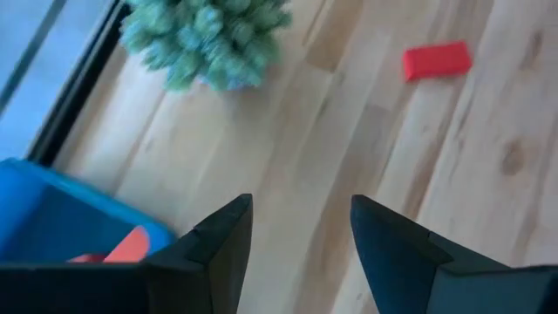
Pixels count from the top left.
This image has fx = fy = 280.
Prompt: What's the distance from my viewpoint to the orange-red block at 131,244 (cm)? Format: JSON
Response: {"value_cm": 27.8}

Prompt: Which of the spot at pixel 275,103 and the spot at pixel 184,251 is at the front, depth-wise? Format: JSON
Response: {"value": "spot at pixel 184,251"}

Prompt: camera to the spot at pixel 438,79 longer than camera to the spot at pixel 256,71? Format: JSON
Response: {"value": true}

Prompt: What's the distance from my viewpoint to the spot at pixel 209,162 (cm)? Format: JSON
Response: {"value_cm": 31.8}

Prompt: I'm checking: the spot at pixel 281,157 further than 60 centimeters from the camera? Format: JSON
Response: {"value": false}

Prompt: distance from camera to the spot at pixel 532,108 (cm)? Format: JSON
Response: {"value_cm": 28.4}

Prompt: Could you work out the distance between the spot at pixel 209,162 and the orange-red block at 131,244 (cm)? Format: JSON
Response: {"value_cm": 11.3}

